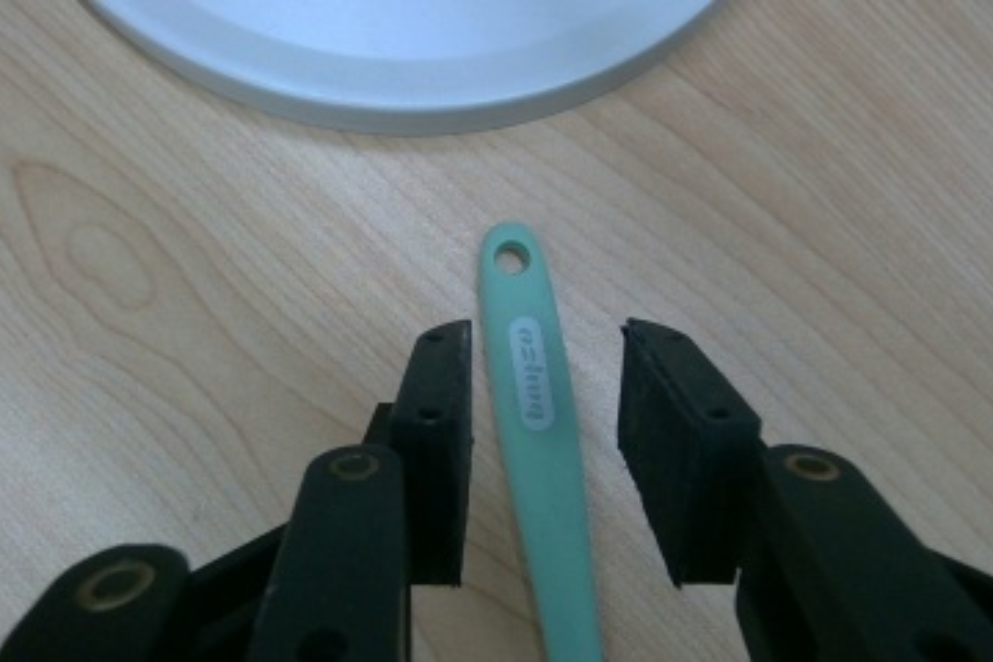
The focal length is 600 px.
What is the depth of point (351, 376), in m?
0.138
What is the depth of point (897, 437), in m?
0.144
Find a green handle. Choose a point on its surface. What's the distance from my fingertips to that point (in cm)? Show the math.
Where the fingertips would meet: pixel (545, 365), depth ≈ 11.2 cm
Green handle: pixel (539, 456), depth ≈ 13.3 cm
Forward = object depth - fingertip depth = 13.3 - 11.2 = 2.1 cm
Right of the fingertips ≈ 0.0 cm
Down from the fingertips ≈ 2.1 cm
Straight-line distance = sqrt(forward^2 + right^2 + down^2) = sqrt(2.1^2 + 0.0^2 + 2.1^2) = 3.0 cm
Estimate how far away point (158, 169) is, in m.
0.141
